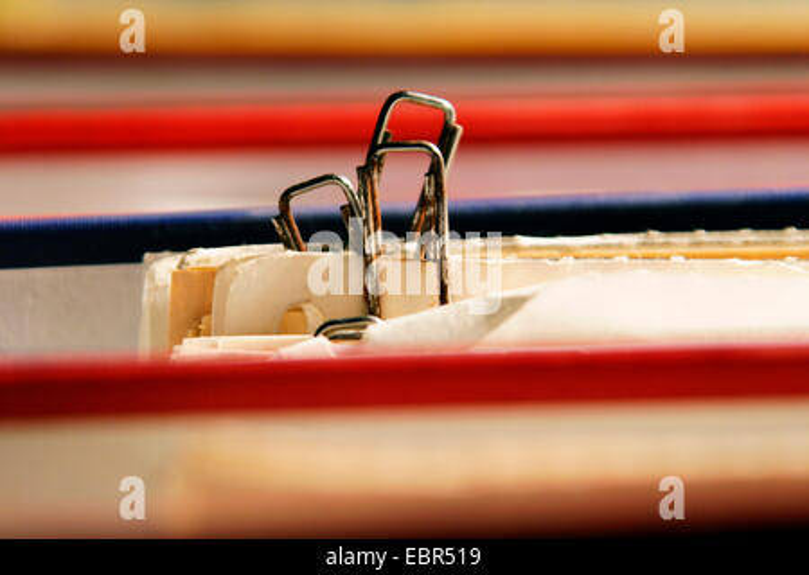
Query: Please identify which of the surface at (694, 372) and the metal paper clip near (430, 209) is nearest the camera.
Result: surface at (694, 372)
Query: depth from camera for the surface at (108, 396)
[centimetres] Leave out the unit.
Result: 10.0
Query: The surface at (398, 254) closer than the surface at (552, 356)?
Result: no
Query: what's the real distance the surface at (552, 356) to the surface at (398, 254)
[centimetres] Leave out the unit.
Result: 3.7
